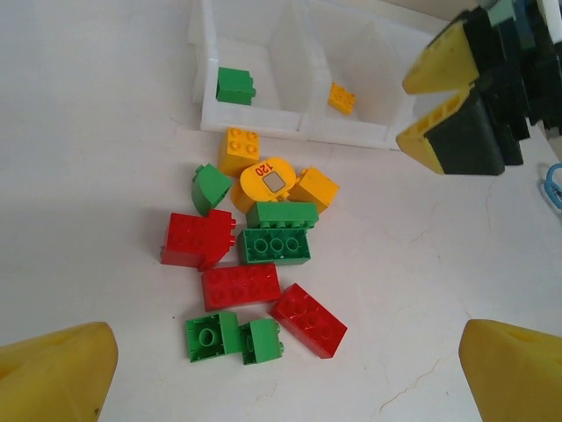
Relative to the gripper in the camera image, which side does the green brick located at (235, 86) occupy, right or left?
Options: right | left
left

If you walked around to the far side and faced the camera, would the yellow brick located at (342, 98) be on your right or left relative to the green brick located at (235, 86)?
Options: right | left
left

